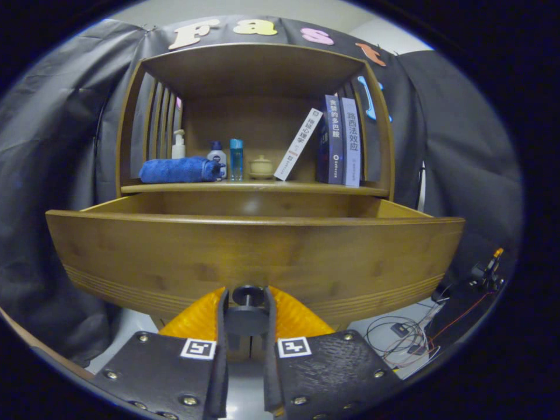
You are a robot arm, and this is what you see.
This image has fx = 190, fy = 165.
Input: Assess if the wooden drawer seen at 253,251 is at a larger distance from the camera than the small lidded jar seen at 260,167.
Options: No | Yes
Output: No
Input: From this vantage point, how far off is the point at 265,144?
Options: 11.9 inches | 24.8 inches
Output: 24.8 inches
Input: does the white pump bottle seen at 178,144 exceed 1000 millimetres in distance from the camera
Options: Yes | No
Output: No
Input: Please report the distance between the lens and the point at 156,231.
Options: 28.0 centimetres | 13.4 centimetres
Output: 13.4 centimetres
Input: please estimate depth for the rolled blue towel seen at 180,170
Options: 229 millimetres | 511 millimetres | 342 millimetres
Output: 342 millimetres
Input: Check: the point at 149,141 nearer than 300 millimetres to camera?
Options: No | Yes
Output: No
